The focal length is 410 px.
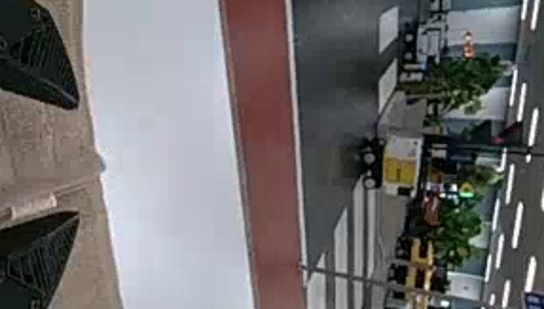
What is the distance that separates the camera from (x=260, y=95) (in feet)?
8.510

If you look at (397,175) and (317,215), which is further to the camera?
(397,175)

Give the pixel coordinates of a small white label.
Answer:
[33,207]

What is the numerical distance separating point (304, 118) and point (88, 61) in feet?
10.381

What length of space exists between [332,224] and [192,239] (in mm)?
4179

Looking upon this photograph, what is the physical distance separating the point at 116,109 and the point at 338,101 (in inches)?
164.33

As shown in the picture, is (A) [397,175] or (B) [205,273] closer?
(B) [205,273]

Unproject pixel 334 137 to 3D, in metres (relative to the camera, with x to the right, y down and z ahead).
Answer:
(0.622, -0.173, 4.316)

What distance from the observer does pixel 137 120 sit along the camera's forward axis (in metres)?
0.328

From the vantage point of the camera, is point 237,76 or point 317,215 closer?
point 237,76

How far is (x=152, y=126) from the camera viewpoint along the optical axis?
34.8cm

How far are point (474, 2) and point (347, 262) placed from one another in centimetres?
1106.0

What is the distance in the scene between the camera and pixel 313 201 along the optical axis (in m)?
3.822

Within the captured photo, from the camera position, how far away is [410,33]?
9.352 m

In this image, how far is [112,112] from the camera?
302 millimetres

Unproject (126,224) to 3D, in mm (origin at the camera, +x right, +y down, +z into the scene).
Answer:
(-119, 57, 323)

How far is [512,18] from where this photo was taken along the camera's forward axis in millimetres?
12871

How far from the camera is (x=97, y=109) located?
28.8 centimetres
